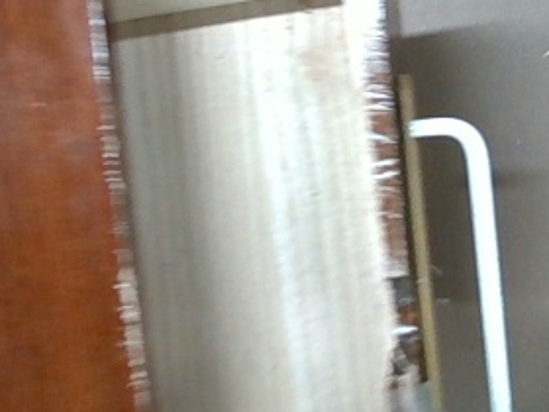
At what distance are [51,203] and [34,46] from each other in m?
0.066

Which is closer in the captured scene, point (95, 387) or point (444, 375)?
point (95, 387)

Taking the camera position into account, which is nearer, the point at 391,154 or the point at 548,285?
the point at 391,154

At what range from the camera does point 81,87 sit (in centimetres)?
31.1

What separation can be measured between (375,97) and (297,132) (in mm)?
65

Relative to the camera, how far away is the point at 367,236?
0.332m

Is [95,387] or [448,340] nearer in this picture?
[95,387]

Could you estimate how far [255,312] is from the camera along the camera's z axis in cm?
35.2

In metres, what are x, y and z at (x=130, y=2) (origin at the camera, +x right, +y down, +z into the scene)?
(-0.064, -0.091, 0.337)

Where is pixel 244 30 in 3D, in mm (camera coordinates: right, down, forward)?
(-14, -80, 341)

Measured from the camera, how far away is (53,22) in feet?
1.025

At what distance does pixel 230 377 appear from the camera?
14.15 inches

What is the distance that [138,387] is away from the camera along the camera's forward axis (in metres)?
0.317

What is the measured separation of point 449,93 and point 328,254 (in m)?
0.179

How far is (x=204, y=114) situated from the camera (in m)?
0.350

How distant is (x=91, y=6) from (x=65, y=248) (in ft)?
0.327

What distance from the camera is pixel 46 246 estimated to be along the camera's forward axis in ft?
1.062

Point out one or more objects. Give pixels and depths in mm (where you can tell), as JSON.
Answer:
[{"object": "drawer", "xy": [253, 285], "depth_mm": 351}, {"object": "handle", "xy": [491, 269]}]
